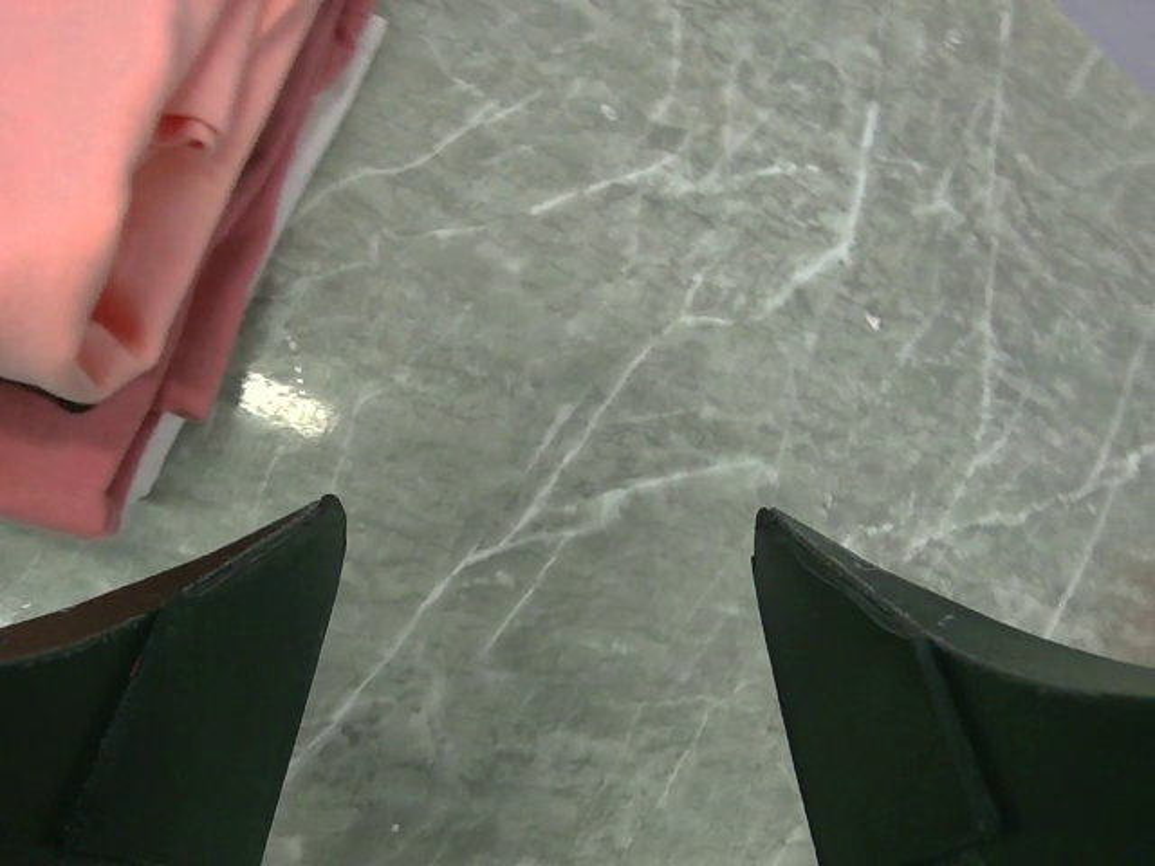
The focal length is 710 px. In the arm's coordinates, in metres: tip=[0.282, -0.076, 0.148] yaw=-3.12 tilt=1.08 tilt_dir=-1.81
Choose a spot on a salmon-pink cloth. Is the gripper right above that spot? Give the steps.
Salmon-pink cloth: pixel (65, 464)
Spot straight below the gripper: (410, 527)
Error right in the picture ≈ -0.101 m
Error up in the picture ≈ 0.013 m
Picture right, in the arm's axes = (cos(yaw), sin(yaw)) = (cos(-3.12), sin(-3.12)) = (-1.000, -0.022)
Picture up, in the arm's axes = (-sin(yaw), cos(yaw)) = (0.022, -1.000)
Move = error right · picture right + error up · picture up = -0.101 · (-1.000, -0.022) + 0.013 · (0.022, -1.000) = (0.101, -0.011) m
Goal = tip + move = (0.282, -0.076) + (0.101, -0.011) = (0.383, -0.087) m
Distance to move = √(0.101² + (-0.011)²) = 0.102 m
Lined up (within 0.02 m)? 0.102 ≥ 0.02, so no
